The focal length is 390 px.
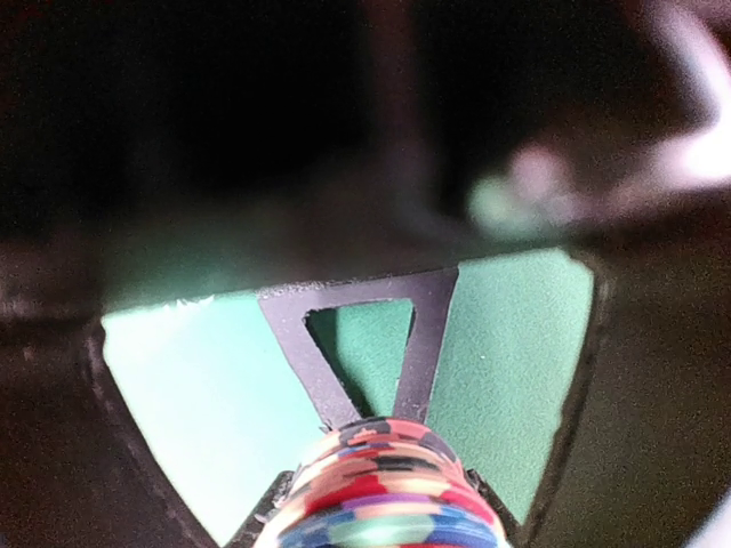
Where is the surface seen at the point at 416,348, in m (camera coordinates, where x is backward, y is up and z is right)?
(-0.113, -0.023, 0.013)

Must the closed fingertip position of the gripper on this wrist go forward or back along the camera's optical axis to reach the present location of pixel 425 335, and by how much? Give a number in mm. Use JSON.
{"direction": "forward", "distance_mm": 22}

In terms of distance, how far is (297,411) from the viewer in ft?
0.39

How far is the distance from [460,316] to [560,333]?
0.04m

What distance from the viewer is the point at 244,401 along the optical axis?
0.12m

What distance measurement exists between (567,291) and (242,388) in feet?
0.42

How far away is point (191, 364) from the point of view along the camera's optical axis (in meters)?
0.12

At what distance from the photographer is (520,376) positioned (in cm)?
13.1

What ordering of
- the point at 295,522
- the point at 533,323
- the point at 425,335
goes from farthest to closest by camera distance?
the point at 533,323, the point at 425,335, the point at 295,522

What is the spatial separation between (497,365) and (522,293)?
30mm

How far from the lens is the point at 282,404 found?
12.0cm

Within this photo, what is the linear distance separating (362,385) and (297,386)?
0.071ft

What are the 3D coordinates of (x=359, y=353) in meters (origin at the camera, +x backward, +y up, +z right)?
(-0.124, -0.027, -0.004)

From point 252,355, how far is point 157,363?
0.04 meters

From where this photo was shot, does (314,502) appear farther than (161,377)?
No

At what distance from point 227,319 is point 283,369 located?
2.7 centimetres

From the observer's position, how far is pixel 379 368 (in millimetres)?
122

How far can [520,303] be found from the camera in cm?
14.1

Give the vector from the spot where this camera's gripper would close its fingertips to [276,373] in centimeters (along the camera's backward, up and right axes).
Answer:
(-3.2, 2.0, -3.3)

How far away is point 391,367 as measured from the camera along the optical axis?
0.12 m

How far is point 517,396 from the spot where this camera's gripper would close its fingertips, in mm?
63

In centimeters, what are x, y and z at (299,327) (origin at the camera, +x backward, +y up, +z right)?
(-11.1, -1.6, -2.1)

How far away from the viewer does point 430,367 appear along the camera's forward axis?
4.43 inches

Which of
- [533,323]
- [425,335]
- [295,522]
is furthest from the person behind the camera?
[533,323]

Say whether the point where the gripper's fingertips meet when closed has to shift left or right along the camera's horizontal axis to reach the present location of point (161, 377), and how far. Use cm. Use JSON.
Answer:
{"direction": "left", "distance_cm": 7.6}

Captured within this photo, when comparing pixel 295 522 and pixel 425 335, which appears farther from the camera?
pixel 425 335
